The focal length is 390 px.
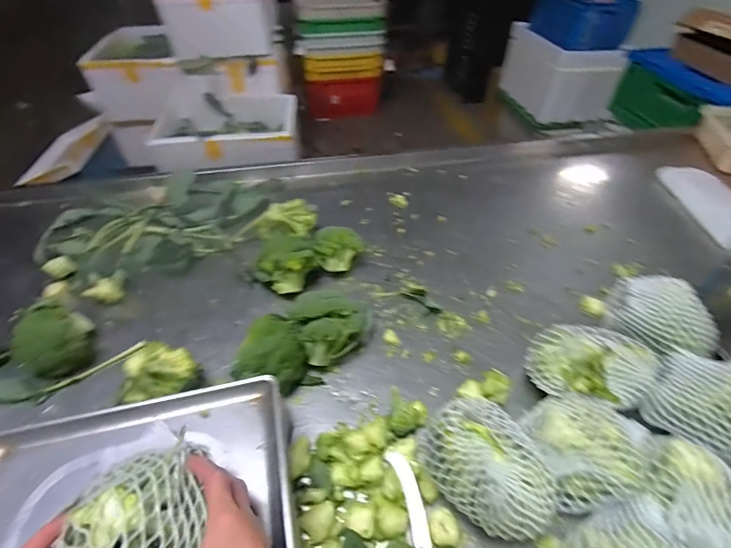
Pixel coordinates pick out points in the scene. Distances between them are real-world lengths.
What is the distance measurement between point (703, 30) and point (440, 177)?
118.4 centimetres

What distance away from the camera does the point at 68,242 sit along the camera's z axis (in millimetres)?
819

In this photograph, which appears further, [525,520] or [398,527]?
[398,527]

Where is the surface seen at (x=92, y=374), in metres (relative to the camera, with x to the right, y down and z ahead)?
(-0.441, 0.163, 0.626)

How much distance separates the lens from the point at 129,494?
30.6 centimetres

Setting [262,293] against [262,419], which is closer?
[262,419]

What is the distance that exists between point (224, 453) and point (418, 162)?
0.858 metres

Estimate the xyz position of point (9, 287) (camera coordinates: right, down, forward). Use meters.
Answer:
(-0.753, 0.029, 0.821)

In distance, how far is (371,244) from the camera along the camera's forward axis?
32.68 inches

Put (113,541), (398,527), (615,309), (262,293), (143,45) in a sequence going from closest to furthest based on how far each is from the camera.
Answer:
(113,541) → (398,527) → (615,309) → (262,293) → (143,45)

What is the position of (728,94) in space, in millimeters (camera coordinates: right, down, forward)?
(1261, -625, 1344)

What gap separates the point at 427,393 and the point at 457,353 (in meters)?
0.090

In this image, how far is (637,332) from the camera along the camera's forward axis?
1.961 feet

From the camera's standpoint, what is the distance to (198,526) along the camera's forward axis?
0.327 metres

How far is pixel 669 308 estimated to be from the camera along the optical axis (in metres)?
0.581

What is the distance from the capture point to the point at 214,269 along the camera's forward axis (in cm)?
77.7

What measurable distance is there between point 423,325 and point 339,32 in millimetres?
2155

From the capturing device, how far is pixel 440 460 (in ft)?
1.508

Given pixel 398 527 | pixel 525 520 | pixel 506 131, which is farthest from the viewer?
pixel 506 131

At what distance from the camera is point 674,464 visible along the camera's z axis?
442mm

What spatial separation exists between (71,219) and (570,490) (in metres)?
1.048

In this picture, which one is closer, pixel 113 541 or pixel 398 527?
pixel 113 541

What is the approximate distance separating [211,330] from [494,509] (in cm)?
52.6
